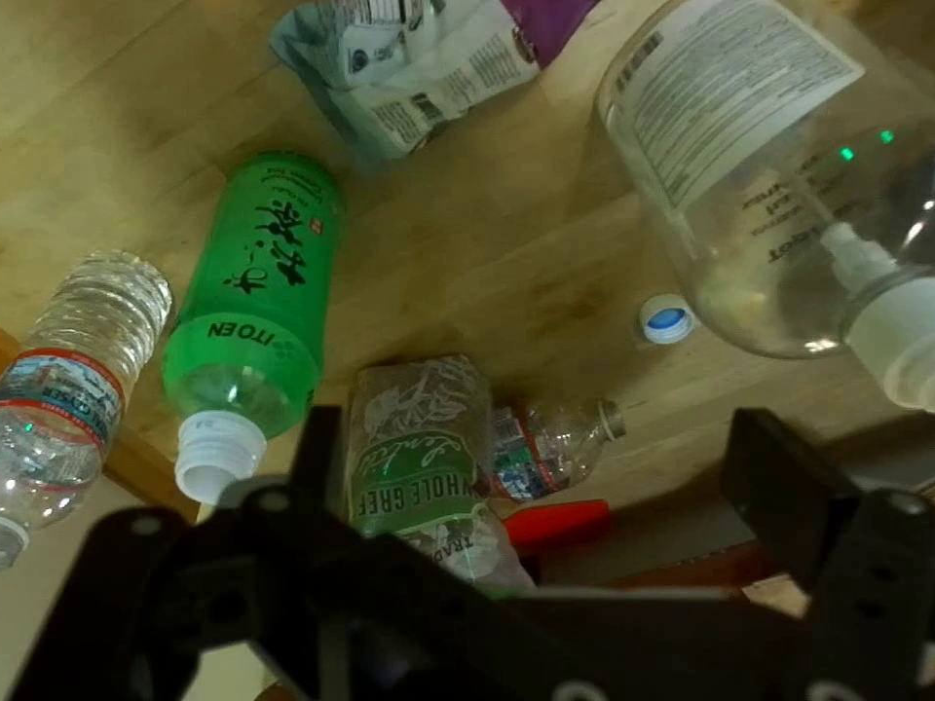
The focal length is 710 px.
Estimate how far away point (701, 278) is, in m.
0.242
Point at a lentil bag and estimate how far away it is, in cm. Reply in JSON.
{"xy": [420, 467], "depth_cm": 39.2}
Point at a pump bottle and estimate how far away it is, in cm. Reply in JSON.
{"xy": [811, 185], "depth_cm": 20.9}
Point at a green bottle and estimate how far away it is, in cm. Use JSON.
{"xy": [256, 282], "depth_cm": 29.1}
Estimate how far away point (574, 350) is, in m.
0.481
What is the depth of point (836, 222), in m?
0.202
